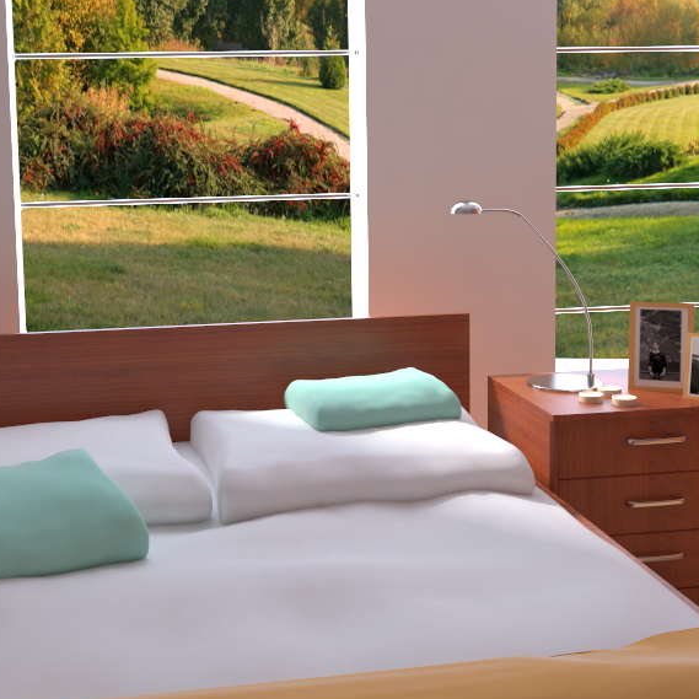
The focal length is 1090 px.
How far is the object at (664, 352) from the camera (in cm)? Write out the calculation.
Endpoints: (661, 303), (661, 391)
Real span ≈ 19.1 cm
Apparent span = 391 − 303 = 88 px
Distance = focal length × real span ÷ apparent span = 1090 × 19.1 ÷ 88 = 236.6 cm
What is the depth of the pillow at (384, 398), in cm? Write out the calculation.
Endpoints: (289, 408), (452, 391)
Real span ≈ 35.6 cm
Apparent span = √((452 − 289)² + (408 − 391)²) = 164 px
Distance = focal length × real span ÷ apparent span = 1090 × 35.6 ÷ 164 = 236.6 cm
